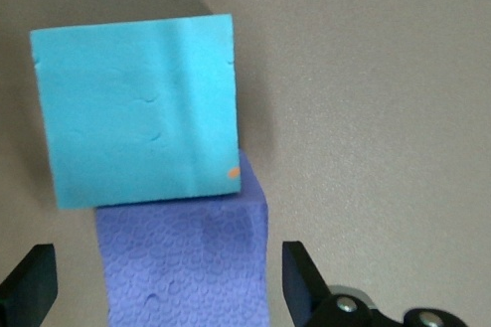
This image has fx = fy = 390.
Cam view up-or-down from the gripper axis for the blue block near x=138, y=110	up
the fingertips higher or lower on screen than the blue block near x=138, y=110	lower
